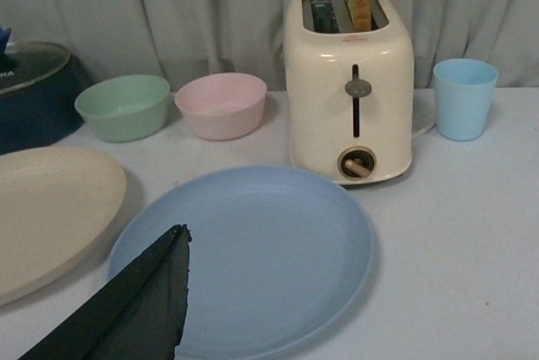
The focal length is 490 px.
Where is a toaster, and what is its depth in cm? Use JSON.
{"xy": [348, 78], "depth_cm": 45.4}
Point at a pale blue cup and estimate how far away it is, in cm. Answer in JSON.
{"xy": [457, 107], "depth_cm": 57.5}
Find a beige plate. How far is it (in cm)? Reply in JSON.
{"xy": [26, 213], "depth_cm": 49.7}
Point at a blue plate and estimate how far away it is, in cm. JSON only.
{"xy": [281, 240], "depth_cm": 45.7}
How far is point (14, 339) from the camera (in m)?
0.376
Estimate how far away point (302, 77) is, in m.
0.465
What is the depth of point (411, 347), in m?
0.364
